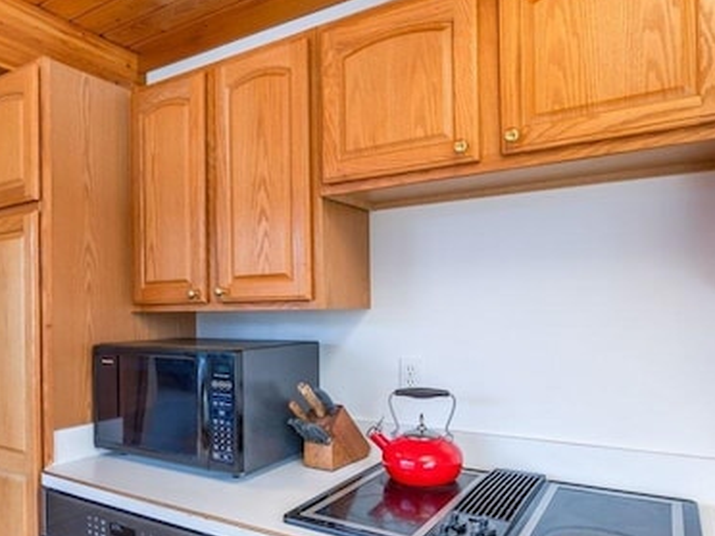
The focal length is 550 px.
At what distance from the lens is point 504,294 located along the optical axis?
61.7 inches

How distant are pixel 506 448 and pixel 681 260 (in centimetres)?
64

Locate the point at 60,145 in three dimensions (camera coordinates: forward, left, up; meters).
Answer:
(1.60, 0.89, 0.36)

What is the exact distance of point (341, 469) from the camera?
59.8 inches

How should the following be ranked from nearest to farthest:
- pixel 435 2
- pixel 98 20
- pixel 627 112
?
pixel 627 112
pixel 435 2
pixel 98 20

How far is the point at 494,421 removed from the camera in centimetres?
155

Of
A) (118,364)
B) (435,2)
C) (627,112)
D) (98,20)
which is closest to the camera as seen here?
(627,112)

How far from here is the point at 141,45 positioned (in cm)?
229

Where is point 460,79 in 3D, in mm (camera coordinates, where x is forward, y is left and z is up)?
(1313, -228, 424)

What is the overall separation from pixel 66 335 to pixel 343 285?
2.76ft

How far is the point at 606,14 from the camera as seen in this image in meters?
1.17

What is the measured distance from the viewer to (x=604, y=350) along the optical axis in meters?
1.43

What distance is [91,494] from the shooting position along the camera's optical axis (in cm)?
137

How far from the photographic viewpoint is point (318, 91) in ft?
5.02

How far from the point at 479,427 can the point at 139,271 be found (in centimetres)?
117

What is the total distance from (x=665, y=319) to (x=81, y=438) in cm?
165

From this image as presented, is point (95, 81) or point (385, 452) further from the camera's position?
point (95, 81)

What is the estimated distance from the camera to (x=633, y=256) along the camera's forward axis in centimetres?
142

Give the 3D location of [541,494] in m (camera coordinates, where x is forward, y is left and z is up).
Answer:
(1.33, -0.44, -0.55)

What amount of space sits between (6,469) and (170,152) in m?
1.10

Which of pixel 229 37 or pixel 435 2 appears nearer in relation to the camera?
pixel 435 2

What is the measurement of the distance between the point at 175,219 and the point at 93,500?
2.78 ft

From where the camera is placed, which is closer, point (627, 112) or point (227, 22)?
point (627, 112)
